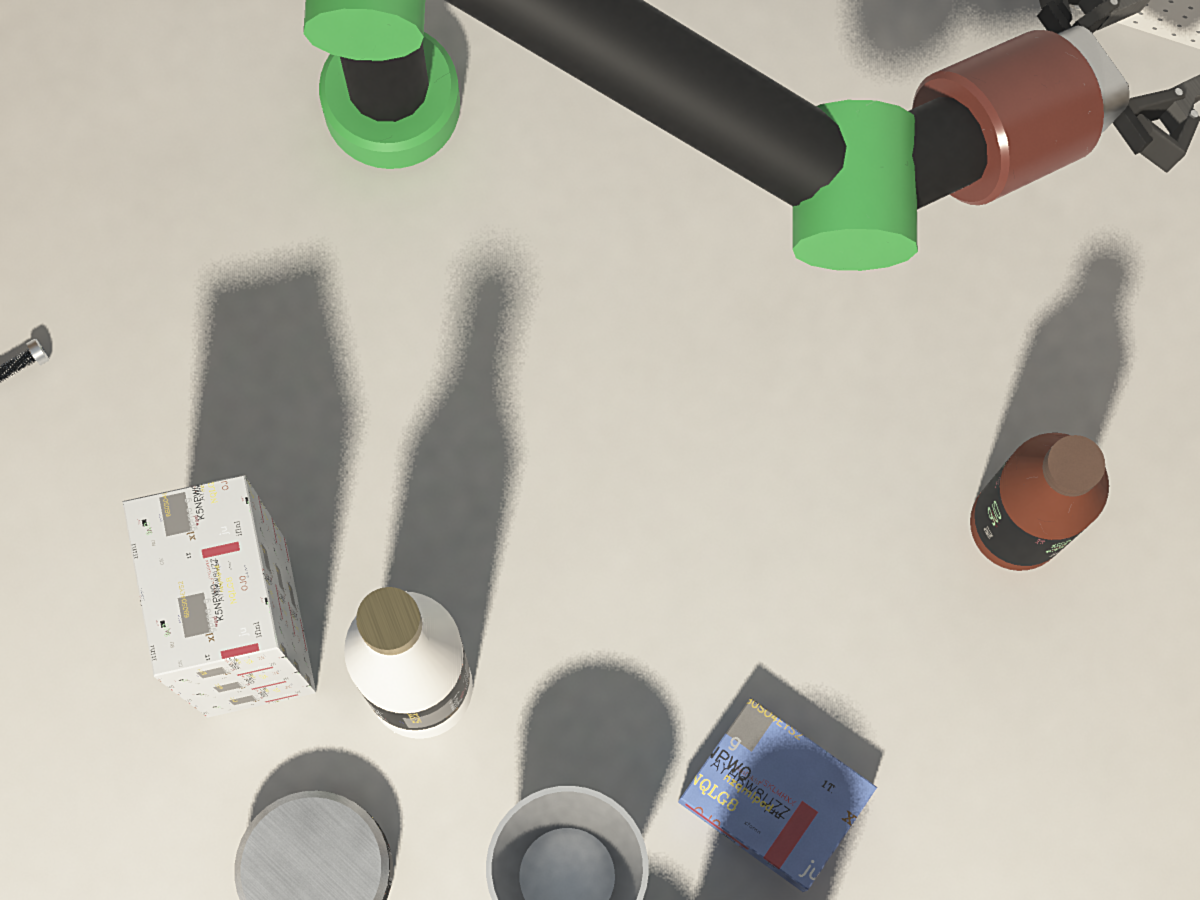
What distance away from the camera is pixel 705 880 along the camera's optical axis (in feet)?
3.94

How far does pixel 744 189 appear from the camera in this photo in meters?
1.30

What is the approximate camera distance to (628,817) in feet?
3.67

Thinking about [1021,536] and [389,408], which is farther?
[389,408]

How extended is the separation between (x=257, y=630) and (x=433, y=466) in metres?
0.22

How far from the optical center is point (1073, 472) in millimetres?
1108

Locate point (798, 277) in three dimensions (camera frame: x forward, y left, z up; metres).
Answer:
(1.289, -0.120, 0.105)

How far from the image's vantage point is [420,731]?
1186 mm

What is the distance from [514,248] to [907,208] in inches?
11.88

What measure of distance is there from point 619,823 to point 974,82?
1.417 ft

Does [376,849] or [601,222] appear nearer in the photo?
[376,849]

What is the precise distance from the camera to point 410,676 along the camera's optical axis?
1058 mm

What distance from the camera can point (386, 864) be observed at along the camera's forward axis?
3.832ft

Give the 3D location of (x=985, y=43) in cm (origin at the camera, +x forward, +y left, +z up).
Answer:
(132.9, -24.1, 25.4)

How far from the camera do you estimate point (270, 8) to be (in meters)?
1.33

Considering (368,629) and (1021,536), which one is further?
(1021,536)

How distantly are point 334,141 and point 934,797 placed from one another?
53.3cm

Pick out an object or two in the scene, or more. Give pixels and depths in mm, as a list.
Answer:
- bottle (409, 662): 1042 mm
